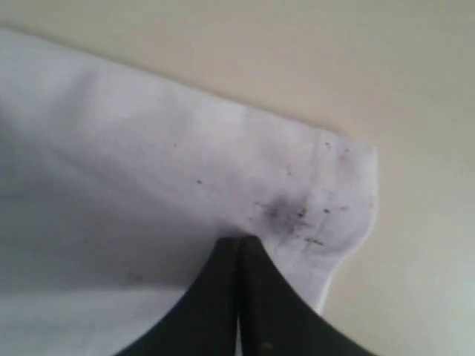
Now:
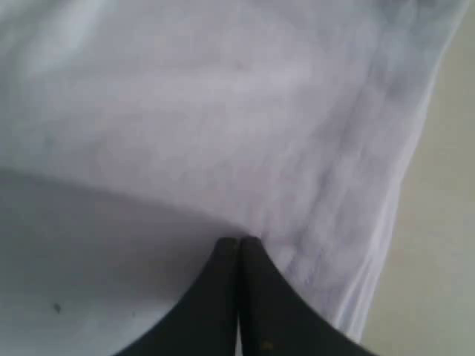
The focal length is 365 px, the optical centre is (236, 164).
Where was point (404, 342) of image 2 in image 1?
out of view
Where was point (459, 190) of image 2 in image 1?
out of view
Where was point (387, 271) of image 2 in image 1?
out of view
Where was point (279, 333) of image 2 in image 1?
on the gripper
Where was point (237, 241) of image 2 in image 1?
on the gripper
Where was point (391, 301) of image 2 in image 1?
out of view
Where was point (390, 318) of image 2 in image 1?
out of view
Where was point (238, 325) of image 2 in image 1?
on the gripper
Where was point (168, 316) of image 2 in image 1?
on the gripper
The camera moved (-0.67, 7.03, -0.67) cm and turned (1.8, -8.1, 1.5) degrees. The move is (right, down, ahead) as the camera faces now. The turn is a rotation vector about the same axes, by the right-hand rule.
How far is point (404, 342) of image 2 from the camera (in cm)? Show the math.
Match in image 1: out of view, so can't triangulate
Depth by eye ~ 13.1 cm
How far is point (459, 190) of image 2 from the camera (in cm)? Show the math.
Match in image 1: out of view, so can't triangulate
Depth by eye ~ 13.0 cm
